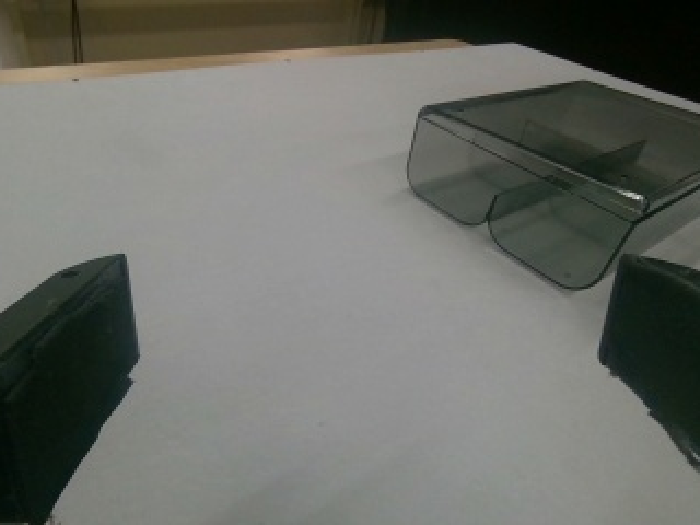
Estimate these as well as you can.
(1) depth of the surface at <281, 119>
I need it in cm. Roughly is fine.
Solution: That's 36 centimeters.
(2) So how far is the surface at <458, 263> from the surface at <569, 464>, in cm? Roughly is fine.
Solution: About 10 centimeters apart.
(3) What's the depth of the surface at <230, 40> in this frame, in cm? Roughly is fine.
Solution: 137 centimeters, roughly.
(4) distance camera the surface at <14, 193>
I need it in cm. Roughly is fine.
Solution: It's about 22 centimeters away.
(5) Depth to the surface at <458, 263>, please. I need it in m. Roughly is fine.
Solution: Close to 0.23 meters.
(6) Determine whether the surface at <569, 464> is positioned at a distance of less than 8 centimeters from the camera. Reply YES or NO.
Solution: NO
